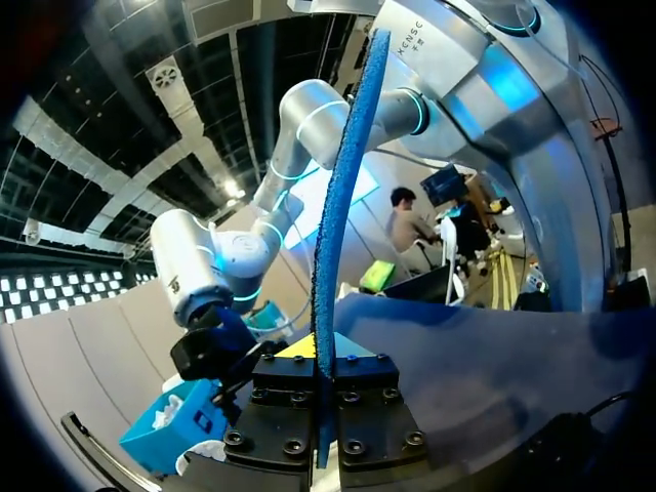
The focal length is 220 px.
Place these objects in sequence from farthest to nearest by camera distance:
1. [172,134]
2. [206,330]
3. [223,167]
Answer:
[223,167] → [172,134] → [206,330]

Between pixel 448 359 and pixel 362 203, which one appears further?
pixel 362 203

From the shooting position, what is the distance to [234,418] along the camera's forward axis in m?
0.187

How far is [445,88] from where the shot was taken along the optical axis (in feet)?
0.850

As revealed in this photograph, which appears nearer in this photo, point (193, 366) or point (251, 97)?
point (193, 366)

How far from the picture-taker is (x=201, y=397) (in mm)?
421

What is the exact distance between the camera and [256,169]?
608.0 cm

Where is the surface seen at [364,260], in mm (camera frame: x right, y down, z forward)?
(399, 102, 2244)

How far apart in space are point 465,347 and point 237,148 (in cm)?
598.3

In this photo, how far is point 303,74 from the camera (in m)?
3.847

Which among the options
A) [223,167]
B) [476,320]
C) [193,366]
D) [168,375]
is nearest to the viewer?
[193,366]

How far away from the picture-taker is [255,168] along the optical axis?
19.872ft

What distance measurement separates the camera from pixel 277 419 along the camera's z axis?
0.173 ft

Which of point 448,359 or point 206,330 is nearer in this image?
point 206,330

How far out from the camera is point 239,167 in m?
5.567

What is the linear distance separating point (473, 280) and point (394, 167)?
1.610m

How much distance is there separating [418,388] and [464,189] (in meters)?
2.303

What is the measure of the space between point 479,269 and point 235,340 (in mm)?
2116

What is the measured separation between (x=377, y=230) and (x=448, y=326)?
5.661 ft

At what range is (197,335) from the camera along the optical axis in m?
0.164

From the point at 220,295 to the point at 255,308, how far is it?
2.265m

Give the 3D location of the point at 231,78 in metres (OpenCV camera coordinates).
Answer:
(-1.859, -3.379, 2.923)

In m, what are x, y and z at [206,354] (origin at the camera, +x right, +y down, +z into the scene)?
(-0.107, 0.092, 0.157)
